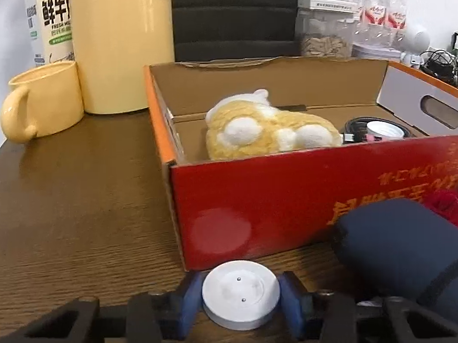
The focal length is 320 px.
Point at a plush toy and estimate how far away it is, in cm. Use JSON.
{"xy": [245, 126], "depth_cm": 21.7}
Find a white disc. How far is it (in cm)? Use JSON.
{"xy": [240, 292], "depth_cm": 13.6}
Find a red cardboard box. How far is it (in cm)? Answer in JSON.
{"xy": [257, 205], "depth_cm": 16.0}
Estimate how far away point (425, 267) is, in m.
0.12
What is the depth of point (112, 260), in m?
0.19
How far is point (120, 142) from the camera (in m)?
0.32
